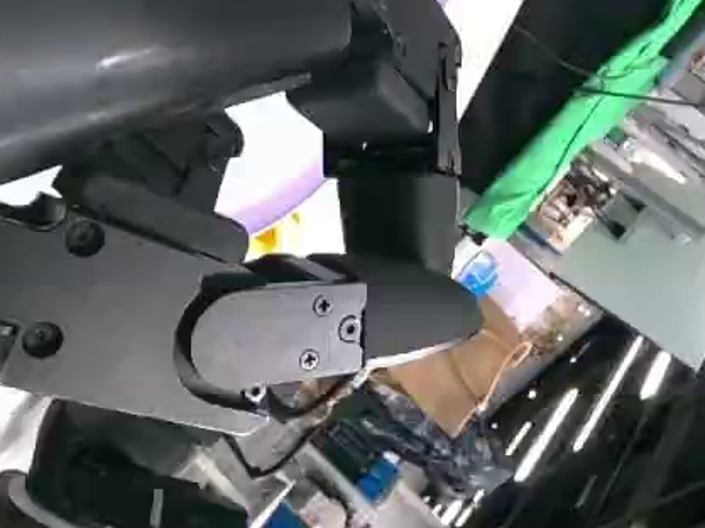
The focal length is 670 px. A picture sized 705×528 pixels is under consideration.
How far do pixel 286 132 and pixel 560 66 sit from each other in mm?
634

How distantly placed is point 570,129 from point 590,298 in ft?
1.86

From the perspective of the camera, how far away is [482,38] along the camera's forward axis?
60.6 cm

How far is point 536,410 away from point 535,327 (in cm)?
84.6

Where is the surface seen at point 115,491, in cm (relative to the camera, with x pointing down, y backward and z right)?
(12.2, -36.2, -12.6)

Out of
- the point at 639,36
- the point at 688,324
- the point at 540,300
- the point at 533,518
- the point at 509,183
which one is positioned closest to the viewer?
the point at 639,36

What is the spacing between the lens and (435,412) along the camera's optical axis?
60.32 inches

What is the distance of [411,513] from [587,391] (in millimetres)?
1824

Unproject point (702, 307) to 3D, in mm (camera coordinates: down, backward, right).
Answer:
(93, -1426, 756)

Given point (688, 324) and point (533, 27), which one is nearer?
point (533, 27)

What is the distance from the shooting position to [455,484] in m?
2.08

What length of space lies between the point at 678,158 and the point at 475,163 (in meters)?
5.55

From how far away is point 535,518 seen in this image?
5.28 metres

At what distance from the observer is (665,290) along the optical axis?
1440mm

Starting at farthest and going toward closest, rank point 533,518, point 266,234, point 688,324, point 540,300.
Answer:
point 540,300 > point 533,518 > point 688,324 > point 266,234

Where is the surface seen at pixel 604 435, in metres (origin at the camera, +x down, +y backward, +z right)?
(1.337, -5.191, 1.956)

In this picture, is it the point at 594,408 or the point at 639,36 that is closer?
the point at 639,36

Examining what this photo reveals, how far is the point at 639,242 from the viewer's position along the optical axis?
1514 millimetres

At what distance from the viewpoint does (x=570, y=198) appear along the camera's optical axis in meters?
7.59

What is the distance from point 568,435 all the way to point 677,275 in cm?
445.2

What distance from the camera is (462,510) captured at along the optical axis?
18.994 ft

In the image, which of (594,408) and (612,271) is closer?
(612,271)

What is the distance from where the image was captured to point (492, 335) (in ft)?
5.14
